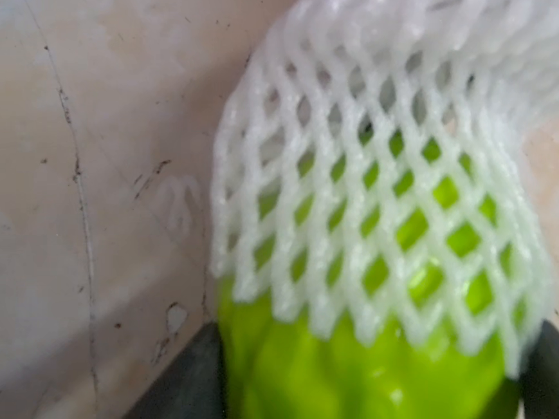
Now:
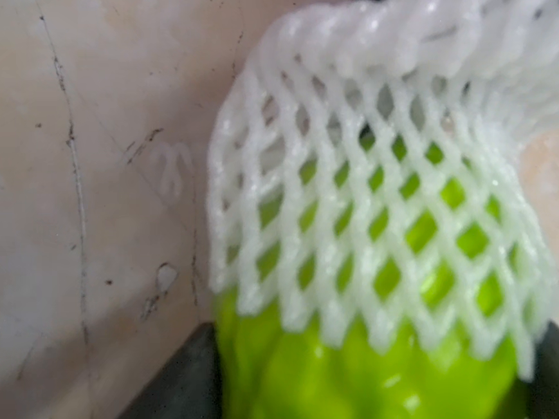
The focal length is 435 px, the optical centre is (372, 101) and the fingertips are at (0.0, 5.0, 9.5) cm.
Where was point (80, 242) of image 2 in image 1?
[87, 283]
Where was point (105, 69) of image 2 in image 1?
[111, 99]
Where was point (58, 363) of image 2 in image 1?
[68, 414]
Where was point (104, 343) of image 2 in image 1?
[114, 390]
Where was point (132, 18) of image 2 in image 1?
[137, 45]
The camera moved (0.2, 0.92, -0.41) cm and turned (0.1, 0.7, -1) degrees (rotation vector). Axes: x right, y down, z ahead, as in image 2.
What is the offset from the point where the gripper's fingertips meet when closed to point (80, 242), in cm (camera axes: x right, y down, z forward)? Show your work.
Same point in image 1: (87, 283)
Lens distortion: small
Without the rotation = (87, 283) rotated by (-0.1, -0.7, 1) degrees = (76, 280)
Parallax in y = 280 − 242 = 38 px
Pixels from centre = 280 − 101 = 179 px
Depth = (focal length × move down − pixels from centre × move ahead) / parallax = (435 × 0.92 − 179 × (-0.41)) / 38 = (400.2 − (-73.39)) / 38 = 473.59 / 38 = 12.5 cm
Right of the camera ≈ -8.5 cm
Down from the camera ≈ 3.8 cm
From the fingertips = (right, down, depth) − fingertips = (-8.5, 3.8, 12.5) − (0.0, 5.0, 9.5) = (-8.5, -1.2, 3.0) cm
Between the fingers? no
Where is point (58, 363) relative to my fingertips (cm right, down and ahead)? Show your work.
Same point in image 1: (68, 414)
Lens distortion: small
Without the rotation = (68, 414) rotated by (-0.1, -0.7, 1) degrees = (54, 412)
Parallax in y = 412 − 363 = 49 px
Pixels from centre = 412 − 101 = 311 px
Depth = (focal length × move down − pixels from centre × move ahead) / parallax = (435 × 0.92 − 311 × (-0.41)) / 49 = (400.2 − (-127.51)) / 49 = 527.71 / 49 = 10.8 cm
Right of the camera ≈ -7.9 cm
Down from the camera ≈ 6.1 cm
From the fingertips = (right, down, depth) − fingertips = (-7.9, 6.1, 10.8) − (0.0, 5.0, 9.5) = (-7.9, 1.1, 1.3) cm
Between the fingers? no
